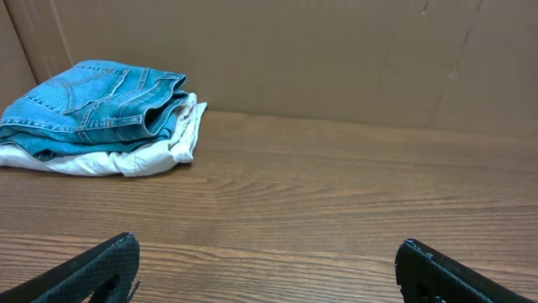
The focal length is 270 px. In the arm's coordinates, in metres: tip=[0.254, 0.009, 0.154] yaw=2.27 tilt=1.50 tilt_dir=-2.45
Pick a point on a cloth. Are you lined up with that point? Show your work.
Cloth: pixel (154, 158)
Where the gripper would land if lowered vertically: below the image
Error right in the image ~ -0.147 m
Error up in the image ~ 0.256 m
Image right, in the arm's axes = (cos(yaw), sin(yaw)) = (cos(2.27), sin(2.27)) = (-0.644, 0.765)
Image up, in the arm's axes = (-sin(yaw), cos(yaw)) = (-0.765, -0.644)
Move = error right * image right + error up * image up = -0.147 * (-0.644, 0.765) + 0.256 * (-0.765, -0.644) = (-0.101, -0.277) m
Goal = tip + move = (0.254, 0.009) + (-0.101, -0.277) = (0.153, -0.268) m
Distance to move = sqrt((-0.101)**2 + (-0.277)**2) = 0.295 m
Lined up (within 0.02 m)? 0.295 >= 0.02, so no
